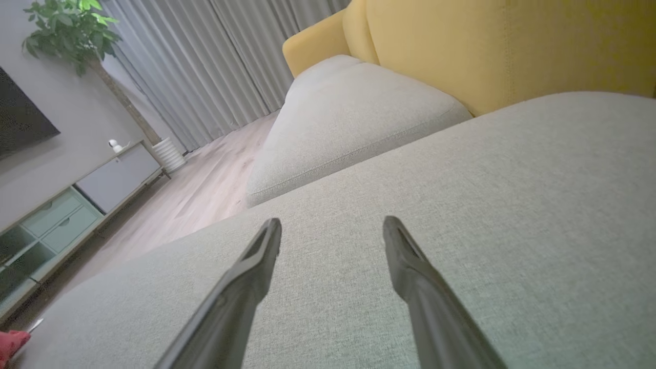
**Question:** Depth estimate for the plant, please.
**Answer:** Maybe 2.212 m.

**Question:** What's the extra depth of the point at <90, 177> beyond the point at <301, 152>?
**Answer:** Approximately 1.391 m.

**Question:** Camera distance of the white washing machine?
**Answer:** There isn't a white washing machine in this view.

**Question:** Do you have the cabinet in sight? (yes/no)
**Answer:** yes

